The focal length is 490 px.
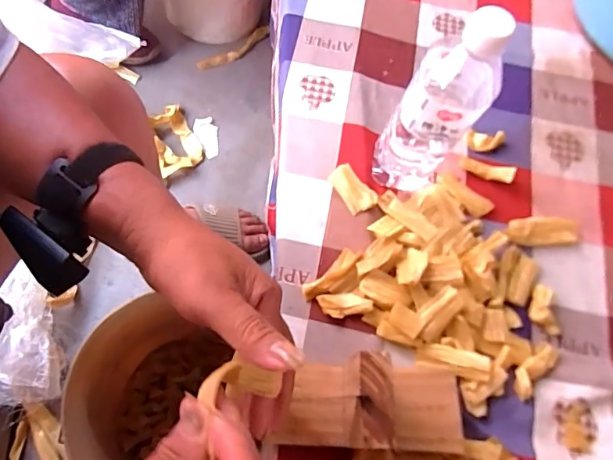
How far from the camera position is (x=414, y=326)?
47.3 centimetres

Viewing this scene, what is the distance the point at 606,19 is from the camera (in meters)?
0.607

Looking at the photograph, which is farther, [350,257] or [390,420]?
[350,257]

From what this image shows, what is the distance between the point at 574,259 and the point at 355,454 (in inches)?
12.13

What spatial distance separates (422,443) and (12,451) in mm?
589

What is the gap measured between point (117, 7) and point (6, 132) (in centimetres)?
67.6

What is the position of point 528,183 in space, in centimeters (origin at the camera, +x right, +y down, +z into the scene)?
(24.1, -5.1, 57.5)

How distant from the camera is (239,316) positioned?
0.275m

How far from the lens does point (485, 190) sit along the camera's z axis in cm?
56.2

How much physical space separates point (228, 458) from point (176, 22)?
1012mm

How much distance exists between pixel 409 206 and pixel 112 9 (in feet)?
2.276

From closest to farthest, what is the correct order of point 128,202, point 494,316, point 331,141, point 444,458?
point 128,202 < point 444,458 < point 494,316 < point 331,141

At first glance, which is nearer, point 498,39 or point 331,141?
point 498,39

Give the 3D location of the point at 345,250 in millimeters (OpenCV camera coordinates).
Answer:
(38, 21, 501)

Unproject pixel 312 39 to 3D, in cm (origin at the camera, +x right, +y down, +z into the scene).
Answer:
(0.6, -24.0, 61.9)

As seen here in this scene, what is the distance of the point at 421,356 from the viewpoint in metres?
0.474

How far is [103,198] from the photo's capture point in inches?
11.93

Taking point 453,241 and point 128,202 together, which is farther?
point 453,241

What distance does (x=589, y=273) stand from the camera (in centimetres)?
54.8

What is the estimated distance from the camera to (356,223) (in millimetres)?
520

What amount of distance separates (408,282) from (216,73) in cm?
74.2

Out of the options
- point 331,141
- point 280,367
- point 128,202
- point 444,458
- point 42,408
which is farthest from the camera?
point 42,408

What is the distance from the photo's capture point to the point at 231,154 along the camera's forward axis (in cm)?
95.1
